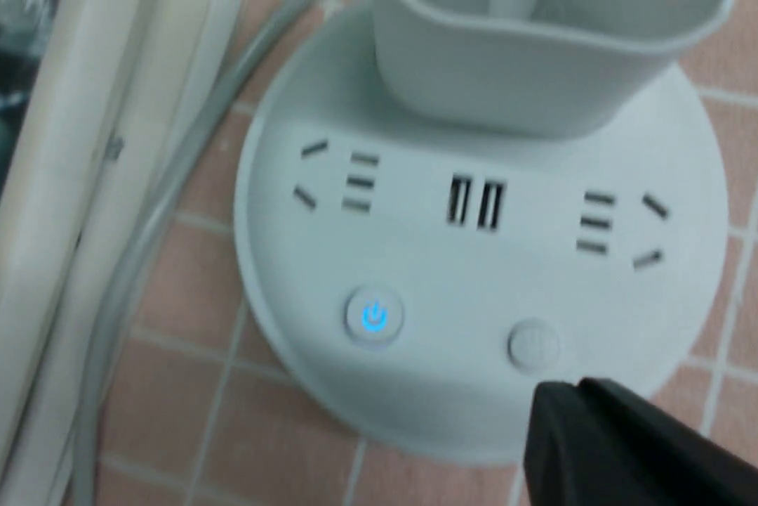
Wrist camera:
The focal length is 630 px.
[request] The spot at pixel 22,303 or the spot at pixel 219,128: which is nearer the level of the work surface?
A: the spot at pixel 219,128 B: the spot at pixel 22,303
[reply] A: the spot at pixel 219,128
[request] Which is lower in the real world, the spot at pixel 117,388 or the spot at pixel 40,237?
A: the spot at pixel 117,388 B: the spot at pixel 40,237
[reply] A: the spot at pixel 117,388
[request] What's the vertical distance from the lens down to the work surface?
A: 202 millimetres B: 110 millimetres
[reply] A: 202 millimetres
